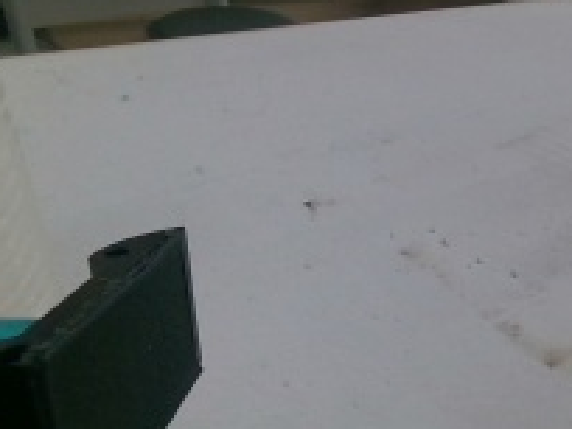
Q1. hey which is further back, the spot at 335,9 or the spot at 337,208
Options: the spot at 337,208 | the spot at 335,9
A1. the spot at 335,9

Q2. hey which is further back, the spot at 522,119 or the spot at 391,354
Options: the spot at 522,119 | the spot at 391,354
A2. the spot at 522,119

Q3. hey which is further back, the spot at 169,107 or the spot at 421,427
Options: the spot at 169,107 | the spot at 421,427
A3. the spot at 169,107

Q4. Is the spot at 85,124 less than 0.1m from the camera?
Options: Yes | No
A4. No

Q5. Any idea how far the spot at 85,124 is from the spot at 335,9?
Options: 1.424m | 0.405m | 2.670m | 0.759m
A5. 2.670m

